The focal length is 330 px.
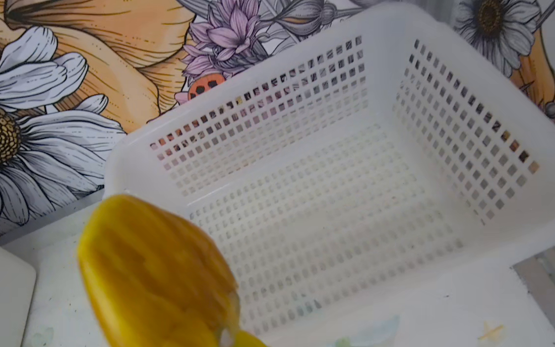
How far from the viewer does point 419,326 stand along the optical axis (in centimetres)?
29.4

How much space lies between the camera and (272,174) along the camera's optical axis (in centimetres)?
41.8

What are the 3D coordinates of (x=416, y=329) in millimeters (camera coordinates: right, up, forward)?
(127, -134, 293)

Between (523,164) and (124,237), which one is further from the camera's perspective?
(523,164)

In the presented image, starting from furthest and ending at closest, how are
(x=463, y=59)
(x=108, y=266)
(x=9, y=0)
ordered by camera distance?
1. (x=9, y=0)
2. (x=463, y=59)
3. (x=108, y=266)

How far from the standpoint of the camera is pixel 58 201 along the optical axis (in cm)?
51.6

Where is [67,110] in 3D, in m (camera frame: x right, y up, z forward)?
(-0.272, 0.073, 0.428)

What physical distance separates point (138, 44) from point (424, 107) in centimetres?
32.3

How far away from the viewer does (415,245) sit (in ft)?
1.081

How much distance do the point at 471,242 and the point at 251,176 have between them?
0.811 ft

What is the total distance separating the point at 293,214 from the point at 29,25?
13.15 inches

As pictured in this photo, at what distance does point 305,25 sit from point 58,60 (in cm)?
29.7

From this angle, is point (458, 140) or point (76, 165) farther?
point (76, 165)

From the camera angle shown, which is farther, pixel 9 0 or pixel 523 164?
pixel 9 0

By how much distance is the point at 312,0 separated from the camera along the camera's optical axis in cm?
43.9

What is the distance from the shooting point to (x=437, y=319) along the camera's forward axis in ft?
0.964

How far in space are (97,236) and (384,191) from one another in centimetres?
33.8

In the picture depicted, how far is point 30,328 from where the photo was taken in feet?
1.256

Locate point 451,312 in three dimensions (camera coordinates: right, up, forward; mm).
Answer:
(157, -119, 295)

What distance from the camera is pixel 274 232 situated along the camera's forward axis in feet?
1.229

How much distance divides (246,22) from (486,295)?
0.374 m

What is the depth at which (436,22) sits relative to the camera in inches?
13.43

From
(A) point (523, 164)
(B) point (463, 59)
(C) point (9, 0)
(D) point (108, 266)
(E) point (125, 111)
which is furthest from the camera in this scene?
(E) point (125, 111)
